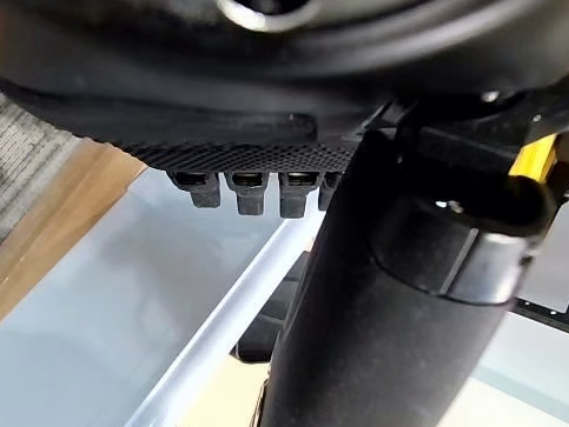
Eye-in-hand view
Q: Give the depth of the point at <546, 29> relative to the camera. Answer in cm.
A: About 4.6cm.
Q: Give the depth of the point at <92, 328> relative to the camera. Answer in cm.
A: About 34.5cm.
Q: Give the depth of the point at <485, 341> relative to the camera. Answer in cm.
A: About 6.4cm.
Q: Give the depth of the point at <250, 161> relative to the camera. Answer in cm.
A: About 9.5cm.
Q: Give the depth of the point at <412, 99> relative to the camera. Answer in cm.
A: About 5.6cm.
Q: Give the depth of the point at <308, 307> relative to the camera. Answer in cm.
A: About 7.2cm.
